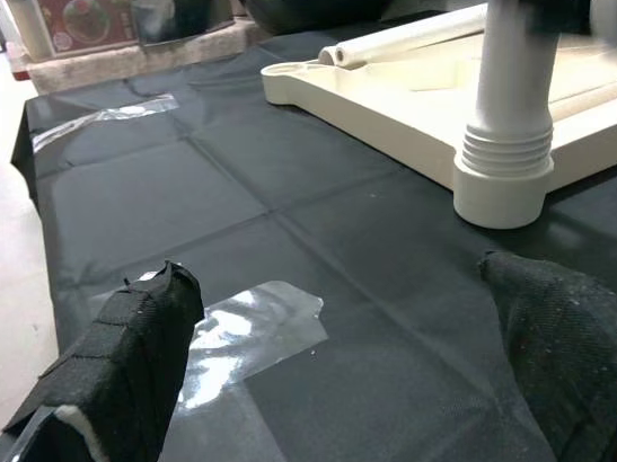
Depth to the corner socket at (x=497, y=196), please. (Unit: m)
0.263 metres
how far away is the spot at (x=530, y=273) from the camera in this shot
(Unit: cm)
8.2 centimetres
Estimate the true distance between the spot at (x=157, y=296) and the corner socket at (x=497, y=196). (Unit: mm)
229 millimetres
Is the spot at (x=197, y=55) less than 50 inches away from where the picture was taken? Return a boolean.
True
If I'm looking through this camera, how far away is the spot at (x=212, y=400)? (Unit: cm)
20.1 centimetres
